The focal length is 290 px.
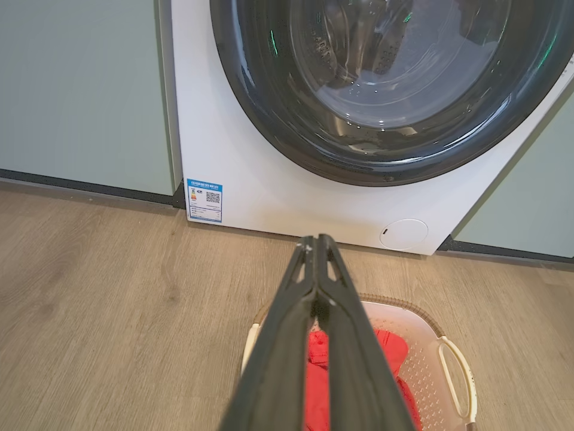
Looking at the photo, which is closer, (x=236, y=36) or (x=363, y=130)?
(x=236, y=36)

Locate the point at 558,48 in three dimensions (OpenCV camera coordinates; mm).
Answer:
(370, -229, 341)

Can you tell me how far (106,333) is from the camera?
0.522 metres

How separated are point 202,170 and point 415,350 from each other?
0.493m

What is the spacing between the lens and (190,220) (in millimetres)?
723

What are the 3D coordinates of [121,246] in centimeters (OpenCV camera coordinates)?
(-33.9, 6.5, 65.0)

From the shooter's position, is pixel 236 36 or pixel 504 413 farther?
pixel 504 413

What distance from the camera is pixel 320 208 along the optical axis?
2.044 ft

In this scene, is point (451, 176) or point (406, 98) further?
point (451, 176)

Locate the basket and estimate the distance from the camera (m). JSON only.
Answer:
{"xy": [433, 360], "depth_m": 0.431}

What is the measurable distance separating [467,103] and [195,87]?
422 millimetres

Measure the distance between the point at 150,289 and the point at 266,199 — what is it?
276mm

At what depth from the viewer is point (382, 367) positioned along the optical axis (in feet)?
0.194

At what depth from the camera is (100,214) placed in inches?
27.65

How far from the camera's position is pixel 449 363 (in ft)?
1.332

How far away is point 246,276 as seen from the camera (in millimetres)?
637

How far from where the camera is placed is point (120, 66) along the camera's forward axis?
456 millimetres

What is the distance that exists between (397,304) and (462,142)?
0.944ft
